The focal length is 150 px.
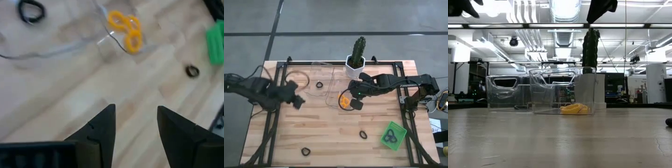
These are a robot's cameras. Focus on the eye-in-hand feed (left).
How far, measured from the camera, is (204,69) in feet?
1.66

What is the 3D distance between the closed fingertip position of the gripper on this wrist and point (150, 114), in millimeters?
306

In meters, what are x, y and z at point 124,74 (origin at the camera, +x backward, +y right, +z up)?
(-0.382, 0.032, 0.024)

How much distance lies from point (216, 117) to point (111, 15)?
0.48m

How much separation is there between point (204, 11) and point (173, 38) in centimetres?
22.5

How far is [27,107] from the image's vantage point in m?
0.29

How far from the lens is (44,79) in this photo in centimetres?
31.3

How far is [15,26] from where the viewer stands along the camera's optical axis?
307 mm

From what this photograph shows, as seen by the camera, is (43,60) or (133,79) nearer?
(43,60)

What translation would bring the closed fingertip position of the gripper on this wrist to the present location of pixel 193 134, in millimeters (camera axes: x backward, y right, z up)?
(46, 16, -2)

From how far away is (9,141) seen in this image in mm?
277

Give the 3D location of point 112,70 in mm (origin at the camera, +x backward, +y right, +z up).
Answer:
(-371, 3, 32)

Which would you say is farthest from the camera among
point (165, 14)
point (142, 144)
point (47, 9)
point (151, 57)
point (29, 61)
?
point (165, 14)

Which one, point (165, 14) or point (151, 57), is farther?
point (165, 14)

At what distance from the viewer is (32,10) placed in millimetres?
320

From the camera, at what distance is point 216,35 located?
0.50 m

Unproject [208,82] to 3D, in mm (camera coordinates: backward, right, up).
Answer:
(-503, 338, 4)

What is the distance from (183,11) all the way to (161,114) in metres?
0.54

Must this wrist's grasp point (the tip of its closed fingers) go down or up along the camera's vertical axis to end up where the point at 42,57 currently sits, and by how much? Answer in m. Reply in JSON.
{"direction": "up", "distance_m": 0.074}

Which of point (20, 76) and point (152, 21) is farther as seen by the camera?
point (152, 21)

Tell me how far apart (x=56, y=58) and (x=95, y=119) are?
0.908 feet

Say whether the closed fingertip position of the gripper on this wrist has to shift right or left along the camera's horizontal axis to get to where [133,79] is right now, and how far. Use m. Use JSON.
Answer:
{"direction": "right", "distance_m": 0.037}

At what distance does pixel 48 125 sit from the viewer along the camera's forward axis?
30.4 cm

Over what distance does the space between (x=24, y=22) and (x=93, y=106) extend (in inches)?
8.62

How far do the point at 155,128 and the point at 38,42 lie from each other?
0.34 metres

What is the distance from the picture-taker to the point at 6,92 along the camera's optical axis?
0.938ft

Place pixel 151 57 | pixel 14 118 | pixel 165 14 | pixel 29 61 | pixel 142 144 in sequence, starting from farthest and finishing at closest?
1. pixel 165 14
2. pixel 151 57
3. pixel 142 144
4. pixel 29 61
5. pixel 14 118
